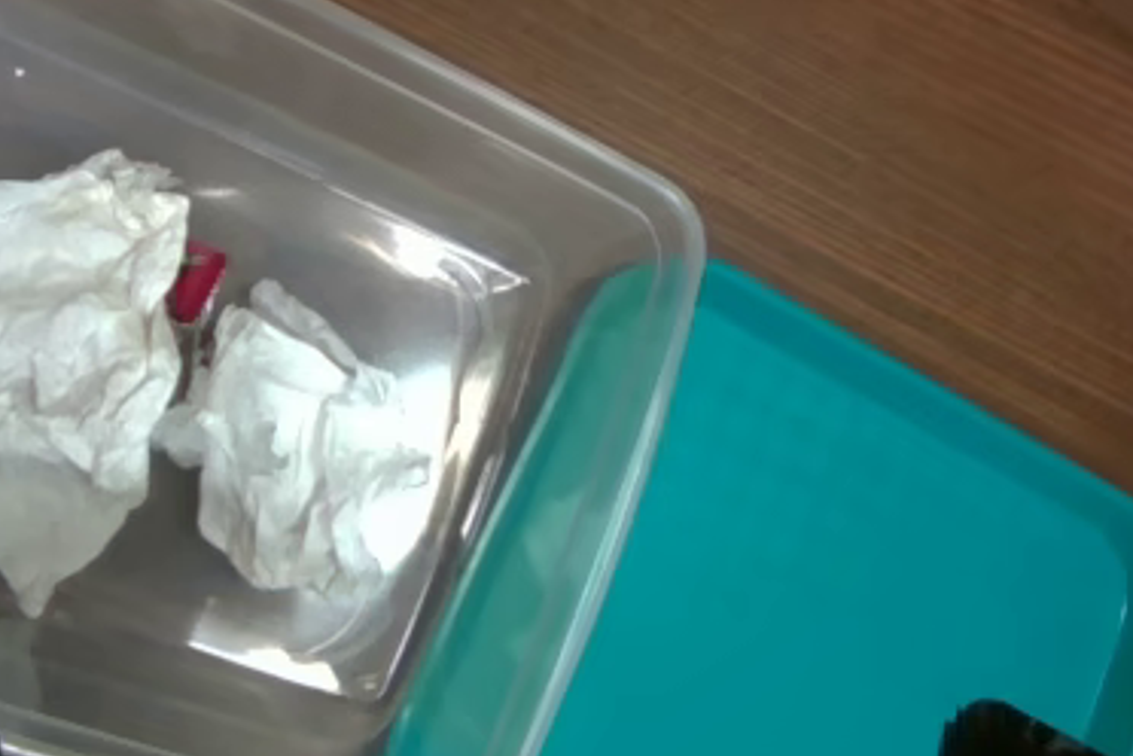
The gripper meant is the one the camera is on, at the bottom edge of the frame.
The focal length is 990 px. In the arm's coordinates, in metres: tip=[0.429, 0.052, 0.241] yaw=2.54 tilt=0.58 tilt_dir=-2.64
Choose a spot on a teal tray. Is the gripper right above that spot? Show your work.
Teal tray: at (884, 568)
Where the gripper would land: (261, 536)
Error right in the picture: about 0.252 m
Error up in the picture: about -0.020 m
Picture right, in the arm's axes = (cos(yaw), sin(yaw)) = (cos(2.54), sin(2.54)) = (-0.824, 0.566)
Picture up, in the arm's axes = (-sin(yaw), cos(yaw)) = (-0.566, -0.824)
Move = error right * picture right + error up * picture up = 0.252 * (-0.824, 0.566) + (-0.020) * (-0.566, -0.824) = (-0.196, 0.159) m
Target = tip + move = (0.429, 0.052) + (-0.196, 0.159) = (0.233, 0.211) m
Distance to move = sqrt((-0.196)^2 + 0.159^2) = 0.252 m
Lined up (within 0.02 m)? 0.252 >= 0.02, so no
